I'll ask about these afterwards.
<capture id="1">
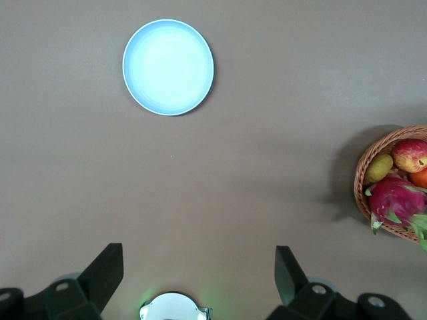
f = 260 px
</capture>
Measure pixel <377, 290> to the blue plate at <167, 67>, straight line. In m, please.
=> Roughly 0.805 meters.
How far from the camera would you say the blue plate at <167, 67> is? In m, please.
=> Roughly 0.568 meters.
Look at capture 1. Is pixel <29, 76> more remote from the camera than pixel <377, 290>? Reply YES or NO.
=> NO.
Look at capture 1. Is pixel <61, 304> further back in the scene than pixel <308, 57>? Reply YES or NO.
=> NO.
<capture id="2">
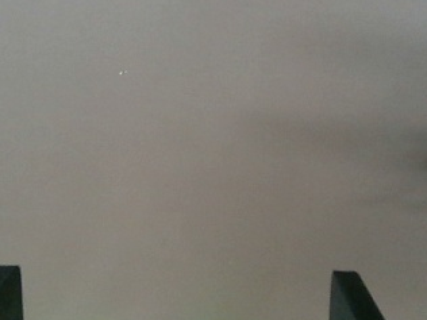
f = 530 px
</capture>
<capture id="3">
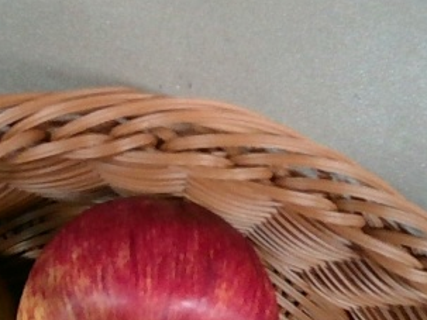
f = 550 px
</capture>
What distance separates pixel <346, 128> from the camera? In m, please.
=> Roughly 0.192 meters.
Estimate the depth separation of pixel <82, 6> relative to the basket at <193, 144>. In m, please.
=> Roughly 0.051 meters.
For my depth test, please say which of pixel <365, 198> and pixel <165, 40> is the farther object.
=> Pixel <165, 40>.
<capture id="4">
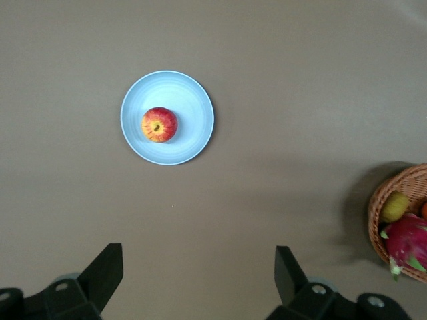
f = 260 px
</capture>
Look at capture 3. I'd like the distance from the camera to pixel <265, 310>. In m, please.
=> Roughly 0.138 meters.
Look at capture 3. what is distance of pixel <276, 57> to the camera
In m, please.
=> Roughly 0.186 meters.
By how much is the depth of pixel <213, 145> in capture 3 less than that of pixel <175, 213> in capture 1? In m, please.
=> 0.533 meters.
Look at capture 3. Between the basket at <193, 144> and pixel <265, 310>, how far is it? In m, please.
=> Roughly 0.047 meters.
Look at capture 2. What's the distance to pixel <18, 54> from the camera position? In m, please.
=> Roughly 0.584 meters.
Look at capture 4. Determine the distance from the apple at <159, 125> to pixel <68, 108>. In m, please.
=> Roughly 0.228 meters.
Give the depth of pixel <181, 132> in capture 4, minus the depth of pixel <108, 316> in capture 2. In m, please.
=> -0.155 meters.
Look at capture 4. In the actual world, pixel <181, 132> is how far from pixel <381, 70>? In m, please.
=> Roughly 0.454 meters.
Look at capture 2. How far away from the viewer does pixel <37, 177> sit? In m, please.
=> Roughly 0.643 meters.
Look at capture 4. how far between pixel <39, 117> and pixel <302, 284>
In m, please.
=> Roughly 0.642 meters.
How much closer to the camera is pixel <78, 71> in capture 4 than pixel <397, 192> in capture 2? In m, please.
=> 0.094 meters.
